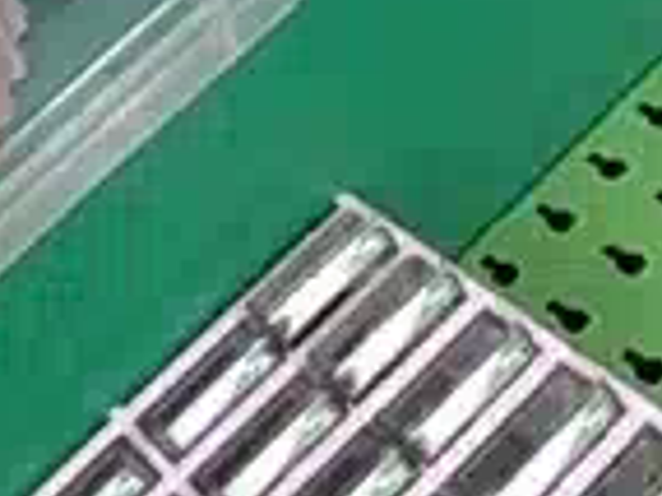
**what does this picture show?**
a pale gridded piece with rectangular slots sits on a green surface, next to a lighter green panel with dark marks and a clear plastic-looking edge.

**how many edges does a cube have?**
a cube has 12 edges.

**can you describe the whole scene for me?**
it's a blurry close view of a green surface with a pale grid of slots at the bottom, holding shiny white and grey areas. a lighter green panel with dark keyhole-like marks is on the right. a see-through, plastic-looking edge cuts across the top left corner.

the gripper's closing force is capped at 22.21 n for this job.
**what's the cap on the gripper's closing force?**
the closing force is capped at 22.21 n.

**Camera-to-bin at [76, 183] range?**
Around 20.0 cm

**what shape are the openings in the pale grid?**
they're long rectangles.

